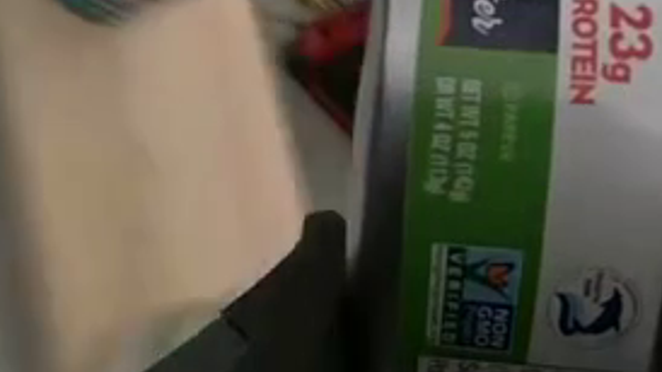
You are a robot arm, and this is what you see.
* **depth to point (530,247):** 3.0 inches.
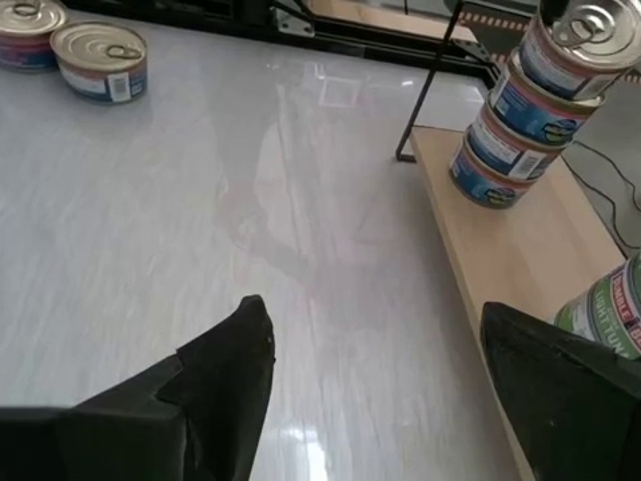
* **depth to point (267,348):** 3.8 inches.
